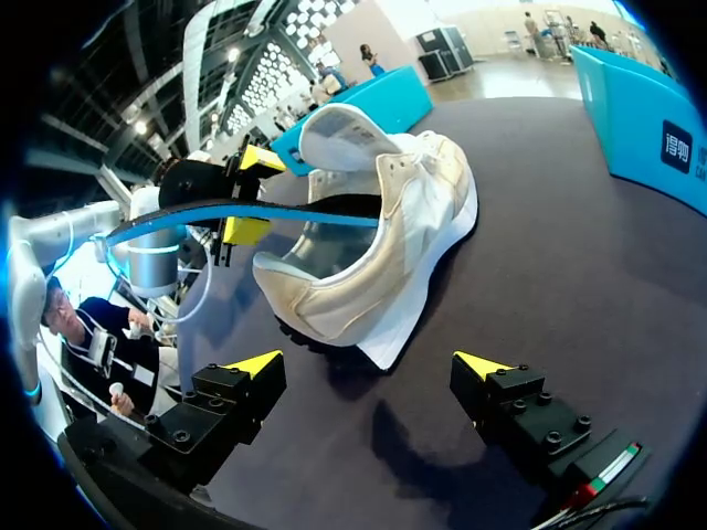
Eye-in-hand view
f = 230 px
Question: Let me know the depth of the shoe located at 387,232. In inches, please.
Answer: ~5.8 in.

Question: Please determine how far apart the shoe located at 387,232 and the spot at 420,176 are. In inches, please.
Answer: ~2.6 in.

Question: What distance separates the spot at 325,154 from the camera? In inches, please.
Answer: ~6.8 in.

Question: Tell me how far it is between the spot at 563,321 and the spot at 271,263. In inches, please.
Answer: ~8.1 in.

Question: Which of these two is further from the camera: the spot at 447,400, the spot at 420,176?
Answer: The spot at 420,176.

Question: Estimate the distance between the camera and the spot at 563,321. In inches, please.
Answer: ~4.8 in.

Question: depth of the spot at 271,263
In inches, please.
Answer: ~5.1 in.

